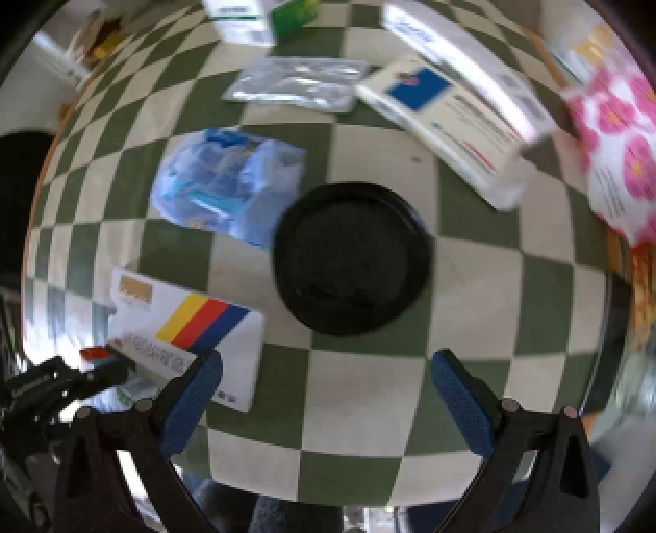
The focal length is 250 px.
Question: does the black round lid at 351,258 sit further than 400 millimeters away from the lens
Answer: No.

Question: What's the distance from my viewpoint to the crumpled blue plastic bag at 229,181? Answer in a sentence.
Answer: The crumpled blue plastic bag at 229,181 is at a depth of 167 millimeters.

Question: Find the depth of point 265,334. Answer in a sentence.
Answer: Point 265,334 is at a depth of 181 millimeters.

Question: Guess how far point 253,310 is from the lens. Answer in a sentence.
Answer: Point 253,310 lies at roughly 181 millimeters from the camera.

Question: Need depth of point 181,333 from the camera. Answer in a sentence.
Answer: Relative to the camera, point 181,333 sits at a depth of 181 millimeters.

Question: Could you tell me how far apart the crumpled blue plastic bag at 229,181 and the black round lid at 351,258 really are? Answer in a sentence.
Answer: The actual distance between the crumpled blue plastic bag at 229,181 and the black round lid at 351,258 is close to 107 millimeters.

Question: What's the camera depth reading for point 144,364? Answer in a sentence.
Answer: Point 144,364 lies at roughly 184 millimeters from the camera.

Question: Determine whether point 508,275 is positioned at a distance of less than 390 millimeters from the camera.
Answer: Yes.

